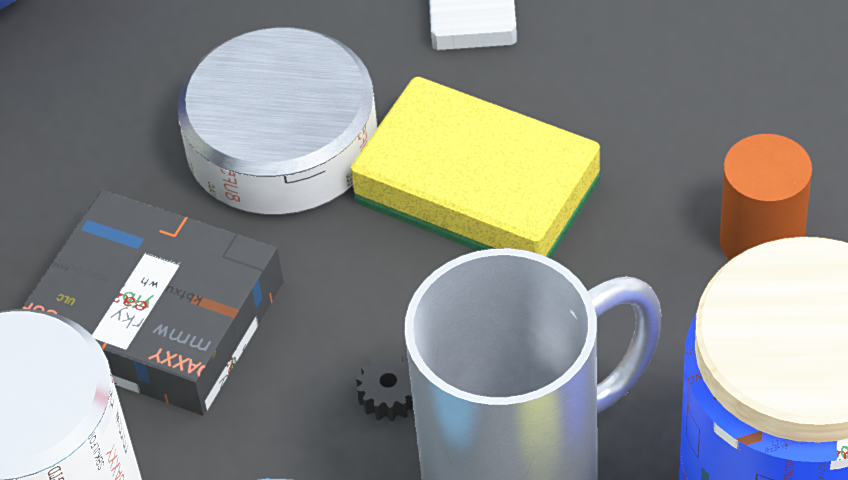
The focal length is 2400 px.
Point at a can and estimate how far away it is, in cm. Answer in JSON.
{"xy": [276, 120], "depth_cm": 102.5}
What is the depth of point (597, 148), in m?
1.019
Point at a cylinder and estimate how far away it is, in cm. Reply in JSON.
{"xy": [763, 193], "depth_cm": 96.7}
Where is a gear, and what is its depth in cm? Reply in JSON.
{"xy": [379, 390], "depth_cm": 96.6}
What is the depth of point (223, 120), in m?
1.026
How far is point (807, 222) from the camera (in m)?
1.018
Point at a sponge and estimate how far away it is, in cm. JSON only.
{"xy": [475, 171], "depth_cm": 101.3}
